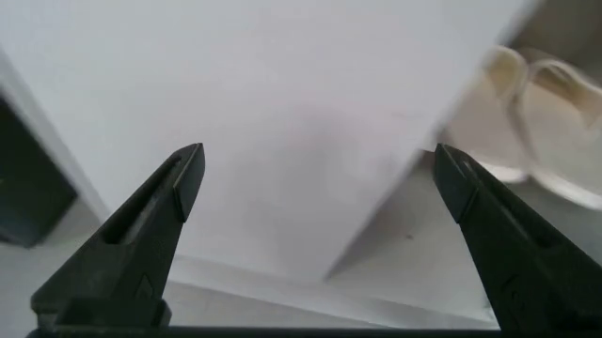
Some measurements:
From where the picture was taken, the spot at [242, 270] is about 52 centimeters away.
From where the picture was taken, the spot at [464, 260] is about 58 centimeters away.
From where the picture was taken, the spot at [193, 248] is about 48 centimeters away.
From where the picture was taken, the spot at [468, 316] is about 53 centimeters away.
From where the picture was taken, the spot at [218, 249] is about 47 centimeters away.
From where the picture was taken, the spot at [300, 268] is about 48 centimeters away.
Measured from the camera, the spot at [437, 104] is 24 centimeters away.
